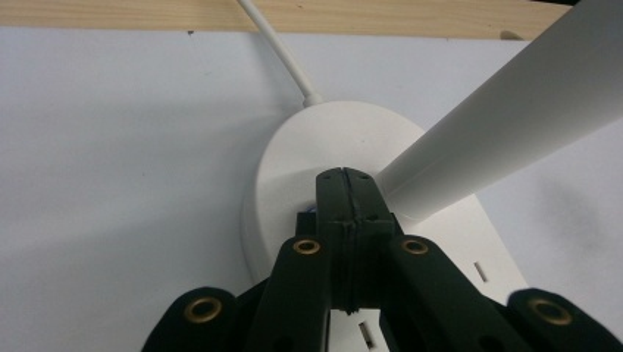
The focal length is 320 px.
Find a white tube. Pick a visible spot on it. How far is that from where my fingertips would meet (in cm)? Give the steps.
Where the fingertips would meet: pixel (338, 197), depth ≈ 11.4 cm
White tube: pixel (550, 99), depth ≈ 6.0 cm
Ahead = object depth - fingertip depth = 6.0 - 11.4 = -5.4 cm
Right of the fingertips ≈ 3.6 cm
Down from the fingertips ≈ -2.2 cm
Straight-line distance = √(ahead² + right² + down²) = √((-5.4)² + 3.6² + (-2.2)²) = 6.9 cm
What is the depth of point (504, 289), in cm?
12.4
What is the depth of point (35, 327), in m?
0.097
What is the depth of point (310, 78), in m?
0.183
